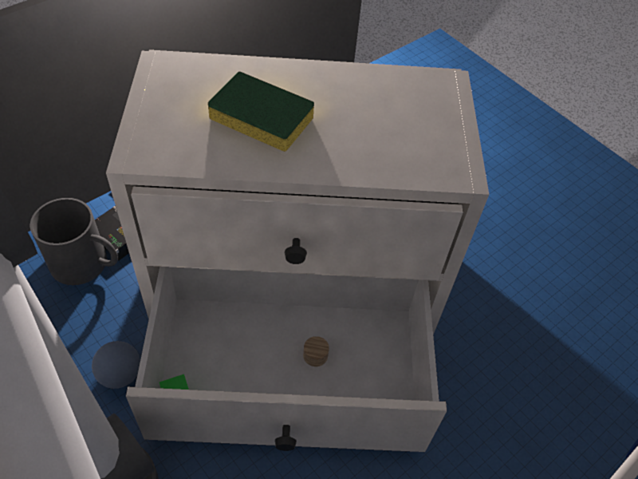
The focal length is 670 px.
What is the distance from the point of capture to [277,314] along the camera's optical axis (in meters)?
1.029

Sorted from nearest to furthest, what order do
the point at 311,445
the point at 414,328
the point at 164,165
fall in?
1. the point at 164,165
2. the point at 311,445
3. the point at 414,328

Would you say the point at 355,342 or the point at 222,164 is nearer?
the point at 222,164

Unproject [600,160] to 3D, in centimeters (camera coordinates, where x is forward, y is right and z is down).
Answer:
(130.0, 55.0, -15.4)

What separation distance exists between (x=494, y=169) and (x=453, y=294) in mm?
308

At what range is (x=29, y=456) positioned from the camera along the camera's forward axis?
0.443 meters

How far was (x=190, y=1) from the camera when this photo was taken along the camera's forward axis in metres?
1.369

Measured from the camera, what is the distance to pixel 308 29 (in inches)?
65.38

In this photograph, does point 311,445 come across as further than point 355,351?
No

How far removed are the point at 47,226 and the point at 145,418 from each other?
384mm

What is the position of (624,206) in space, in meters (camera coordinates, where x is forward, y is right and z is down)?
(1.232, 0.567, -0.061)

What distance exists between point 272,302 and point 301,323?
2.22 inches

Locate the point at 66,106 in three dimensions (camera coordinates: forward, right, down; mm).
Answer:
(1344, -510, -268)

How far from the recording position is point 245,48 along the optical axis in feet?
5.125

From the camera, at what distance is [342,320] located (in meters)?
1.029

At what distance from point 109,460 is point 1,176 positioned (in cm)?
81.7

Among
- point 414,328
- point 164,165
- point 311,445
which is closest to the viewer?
point 164,165

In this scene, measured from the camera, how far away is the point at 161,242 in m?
0.833

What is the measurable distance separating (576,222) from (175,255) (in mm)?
740

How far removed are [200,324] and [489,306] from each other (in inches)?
18.24

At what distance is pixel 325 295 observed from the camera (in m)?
1.015

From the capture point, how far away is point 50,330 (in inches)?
24.45
